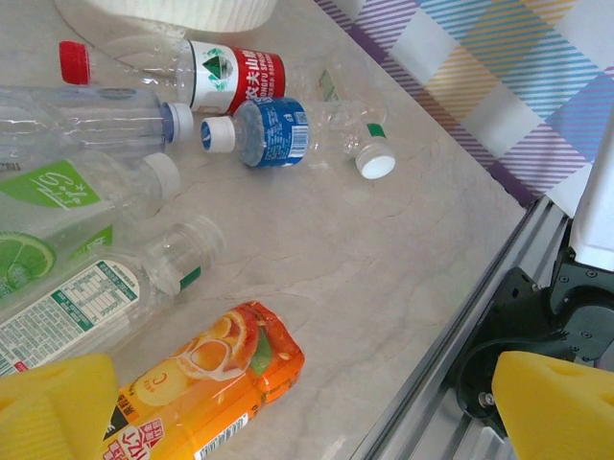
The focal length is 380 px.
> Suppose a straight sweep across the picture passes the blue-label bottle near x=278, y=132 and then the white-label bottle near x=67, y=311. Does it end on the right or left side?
Left
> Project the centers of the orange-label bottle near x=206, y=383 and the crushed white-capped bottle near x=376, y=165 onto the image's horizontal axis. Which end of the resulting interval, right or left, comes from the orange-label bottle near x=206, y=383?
Left
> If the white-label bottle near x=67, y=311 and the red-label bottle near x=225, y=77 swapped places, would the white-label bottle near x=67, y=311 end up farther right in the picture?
Yes
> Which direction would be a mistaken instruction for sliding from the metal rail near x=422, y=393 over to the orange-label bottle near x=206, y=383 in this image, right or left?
Right
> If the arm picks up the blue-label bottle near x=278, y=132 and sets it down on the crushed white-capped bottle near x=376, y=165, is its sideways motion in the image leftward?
No
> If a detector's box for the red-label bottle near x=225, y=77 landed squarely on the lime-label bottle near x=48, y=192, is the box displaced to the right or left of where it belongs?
Left
